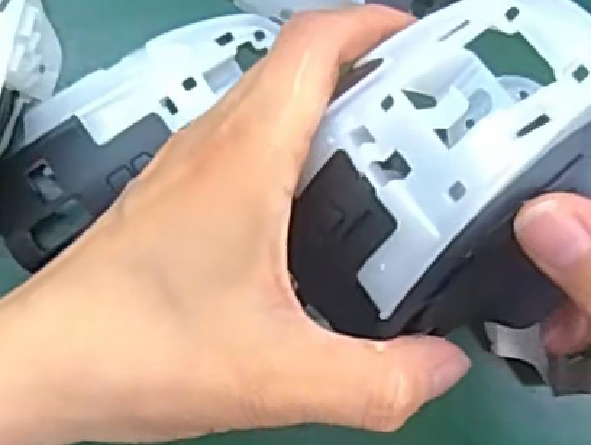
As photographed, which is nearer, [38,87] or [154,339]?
[154,339]

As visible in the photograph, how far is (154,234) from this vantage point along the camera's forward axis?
20.3 centimetres

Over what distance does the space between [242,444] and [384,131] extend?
0.502 ft

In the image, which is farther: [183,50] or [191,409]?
[183,50]

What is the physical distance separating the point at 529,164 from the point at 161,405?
0.325 feet

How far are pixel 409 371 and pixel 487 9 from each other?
0.092m

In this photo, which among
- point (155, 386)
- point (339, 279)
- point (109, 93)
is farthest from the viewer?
point (109, 93)

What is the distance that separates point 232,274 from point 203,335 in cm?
1.5

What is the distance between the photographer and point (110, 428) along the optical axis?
0.652 feet

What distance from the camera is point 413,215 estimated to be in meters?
0.205

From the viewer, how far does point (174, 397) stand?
19.8 cm

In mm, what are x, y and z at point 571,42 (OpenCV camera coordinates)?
(65, -43, 211)

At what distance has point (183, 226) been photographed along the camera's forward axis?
0.666 feet

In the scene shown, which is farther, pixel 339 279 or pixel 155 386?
pixel 339 279

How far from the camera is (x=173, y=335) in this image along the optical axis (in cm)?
19.9

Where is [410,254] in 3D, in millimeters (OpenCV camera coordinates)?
(27, 7, 205)

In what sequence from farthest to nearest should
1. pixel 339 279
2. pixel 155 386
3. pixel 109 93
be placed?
pixel 109 93 > pixel 339 279 > pixel 155 386

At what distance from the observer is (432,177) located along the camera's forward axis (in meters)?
0.207

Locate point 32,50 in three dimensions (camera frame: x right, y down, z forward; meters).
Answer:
(-0.085, -0.056, 0.281)

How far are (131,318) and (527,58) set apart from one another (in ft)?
0.366

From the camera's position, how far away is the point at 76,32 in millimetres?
299

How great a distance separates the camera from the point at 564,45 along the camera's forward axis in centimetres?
21.1
